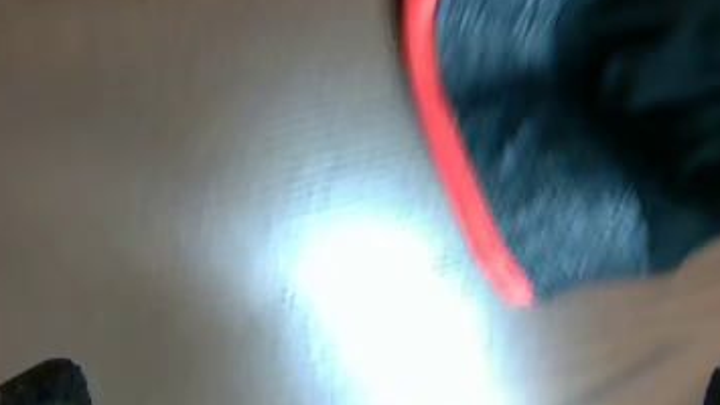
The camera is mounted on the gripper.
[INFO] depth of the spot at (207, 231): 20.1 centimeters
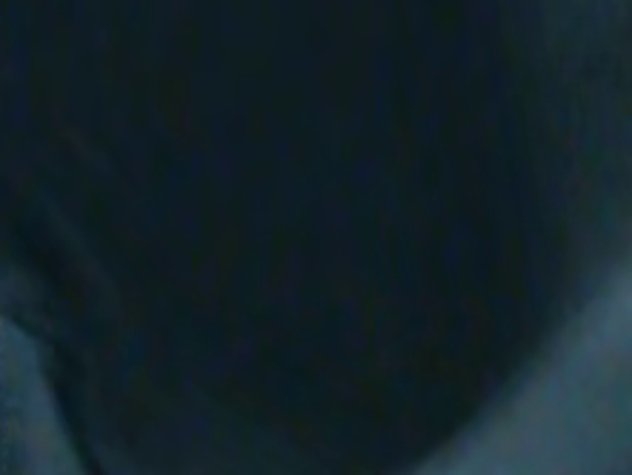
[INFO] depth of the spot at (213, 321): 12.9 centimeters
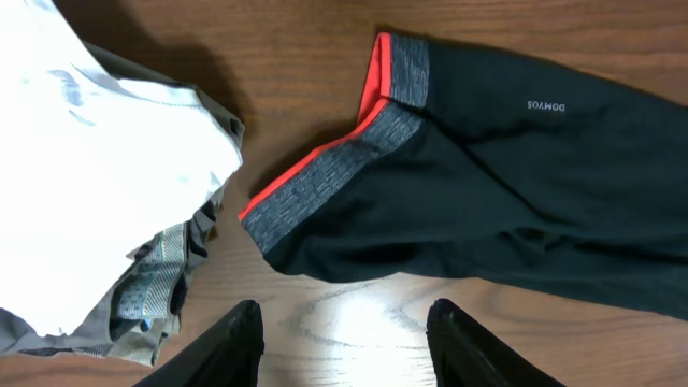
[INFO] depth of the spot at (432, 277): 37.1 centimeters
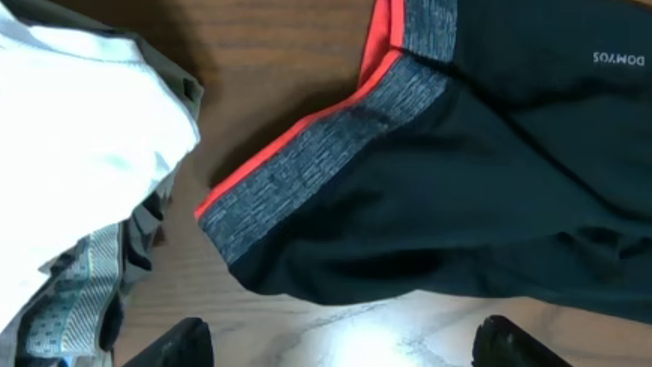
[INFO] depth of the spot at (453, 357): 37.5 centimeters
